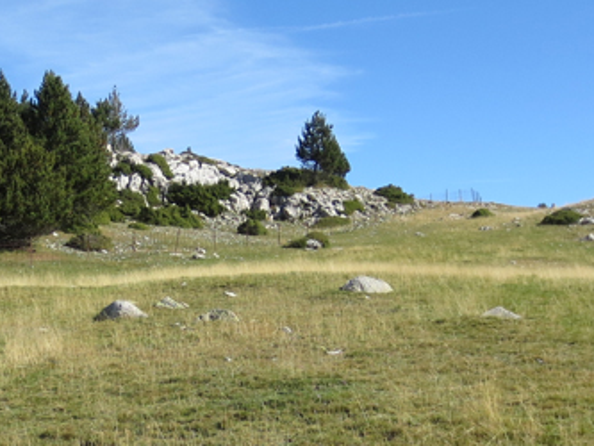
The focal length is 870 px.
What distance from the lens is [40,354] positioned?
951 centimetres

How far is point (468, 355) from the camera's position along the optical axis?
9573mm

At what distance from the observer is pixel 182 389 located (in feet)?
24.6

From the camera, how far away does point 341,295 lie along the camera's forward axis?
681 inches

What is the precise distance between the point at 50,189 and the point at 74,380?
33.6 meters

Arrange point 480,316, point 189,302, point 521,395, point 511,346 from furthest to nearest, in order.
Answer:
point 189,302 > point 480,316 > point 511,346 > point 521,395

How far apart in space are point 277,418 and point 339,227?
66282 mm

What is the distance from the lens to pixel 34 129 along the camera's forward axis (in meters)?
52.5

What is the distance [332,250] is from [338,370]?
37.3 metres

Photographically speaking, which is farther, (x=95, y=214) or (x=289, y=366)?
(x=95, y=214)

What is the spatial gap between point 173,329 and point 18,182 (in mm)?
29419

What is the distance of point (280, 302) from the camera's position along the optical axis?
1635 cm

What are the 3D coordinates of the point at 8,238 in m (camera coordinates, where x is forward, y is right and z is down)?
(40.38, -13.75, 0.72)

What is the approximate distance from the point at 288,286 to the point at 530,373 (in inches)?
446

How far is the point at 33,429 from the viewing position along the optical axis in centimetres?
599

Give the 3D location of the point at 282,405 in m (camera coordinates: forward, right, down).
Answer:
(6.80, -0.13, 1.42)

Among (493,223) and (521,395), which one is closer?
(521,395)

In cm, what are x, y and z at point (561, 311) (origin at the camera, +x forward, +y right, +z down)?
(1461, 424, 143)

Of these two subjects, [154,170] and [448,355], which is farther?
[154,170]

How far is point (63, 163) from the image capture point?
1819 inches

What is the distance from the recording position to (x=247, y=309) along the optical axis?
590 inches

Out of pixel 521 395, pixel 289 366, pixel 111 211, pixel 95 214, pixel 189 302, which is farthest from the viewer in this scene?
pixel 111 211

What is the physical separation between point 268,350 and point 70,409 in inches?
140
